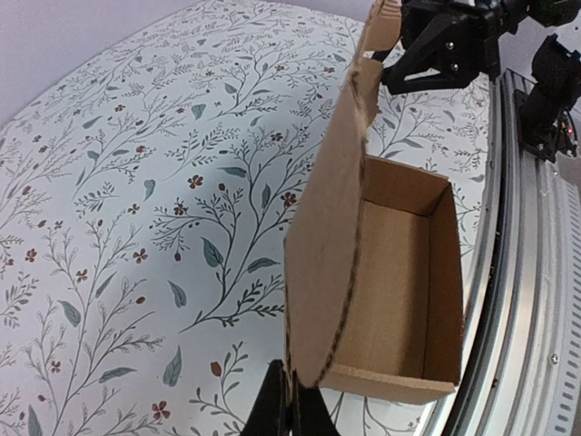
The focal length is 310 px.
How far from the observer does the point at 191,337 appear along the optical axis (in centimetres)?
21.5

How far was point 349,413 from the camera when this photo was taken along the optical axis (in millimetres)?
186

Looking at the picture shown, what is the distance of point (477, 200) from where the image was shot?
0.987 ft

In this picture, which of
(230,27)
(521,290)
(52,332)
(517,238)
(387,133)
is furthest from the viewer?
(230,27)

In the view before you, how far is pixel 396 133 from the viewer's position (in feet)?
1.17

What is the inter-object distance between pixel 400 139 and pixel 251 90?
8.15 inches

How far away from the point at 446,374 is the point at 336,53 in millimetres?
489

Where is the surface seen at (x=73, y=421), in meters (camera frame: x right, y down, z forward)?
(-0.168, 0.163, 0.164)

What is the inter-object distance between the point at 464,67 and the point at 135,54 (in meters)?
0.53

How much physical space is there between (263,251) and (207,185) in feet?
0.30

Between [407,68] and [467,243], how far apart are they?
0.17 meters

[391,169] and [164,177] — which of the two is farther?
[164,177]

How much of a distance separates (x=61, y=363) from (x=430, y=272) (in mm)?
321

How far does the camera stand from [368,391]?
0.559ft

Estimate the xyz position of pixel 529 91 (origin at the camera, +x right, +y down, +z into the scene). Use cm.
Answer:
(50.5, -25.5, 47.7)

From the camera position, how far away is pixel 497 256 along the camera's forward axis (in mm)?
270

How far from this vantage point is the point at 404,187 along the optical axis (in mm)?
263

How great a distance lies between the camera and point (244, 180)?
0.999 feet

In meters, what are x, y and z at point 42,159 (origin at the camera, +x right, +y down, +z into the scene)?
(-0.330, -0.072, 0.321)

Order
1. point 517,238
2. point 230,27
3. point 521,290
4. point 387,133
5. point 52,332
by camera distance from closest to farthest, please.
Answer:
point 52,332
point 521,290
point 517,238
point 387,133
point 230,27

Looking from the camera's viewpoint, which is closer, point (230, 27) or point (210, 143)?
point (210, 143)

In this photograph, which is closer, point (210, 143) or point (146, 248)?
point (146, 248)

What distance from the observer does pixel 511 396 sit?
0.595 feet
